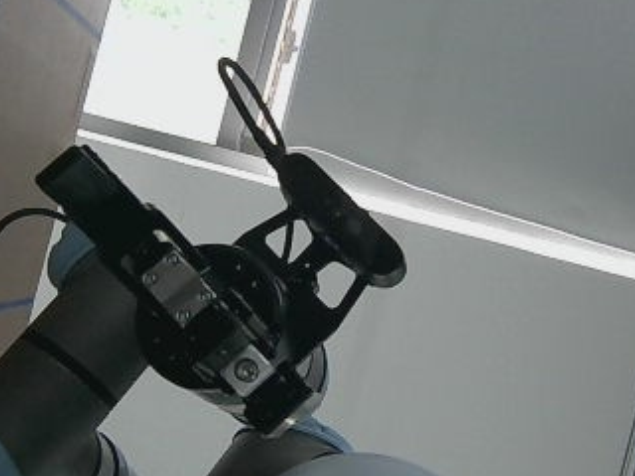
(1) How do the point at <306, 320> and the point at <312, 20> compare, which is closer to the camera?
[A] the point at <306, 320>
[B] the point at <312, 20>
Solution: [A] the point at <306, 320>
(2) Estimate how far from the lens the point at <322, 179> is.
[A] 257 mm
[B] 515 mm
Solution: [B] 515 mm
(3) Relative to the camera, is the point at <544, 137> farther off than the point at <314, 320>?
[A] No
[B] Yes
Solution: [B] Yes
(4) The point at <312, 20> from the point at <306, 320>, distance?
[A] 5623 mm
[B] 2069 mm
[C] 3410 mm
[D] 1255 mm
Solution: [B] 2069 mm
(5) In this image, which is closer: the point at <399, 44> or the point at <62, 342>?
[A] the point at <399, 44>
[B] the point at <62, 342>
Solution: [B] the point at <62, 342>
